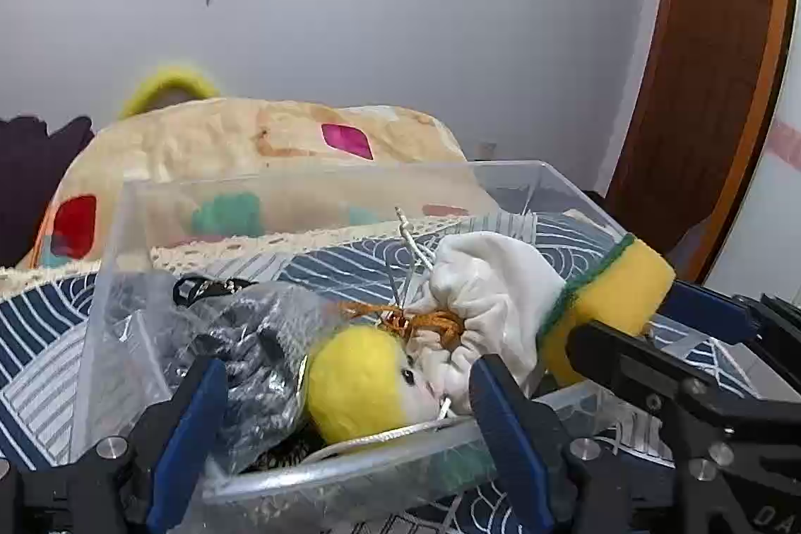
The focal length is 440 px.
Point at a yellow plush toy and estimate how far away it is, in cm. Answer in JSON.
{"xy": [363, 386], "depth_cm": 12.3}
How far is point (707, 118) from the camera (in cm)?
138.9
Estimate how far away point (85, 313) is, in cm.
22.5
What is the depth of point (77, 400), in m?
0.100
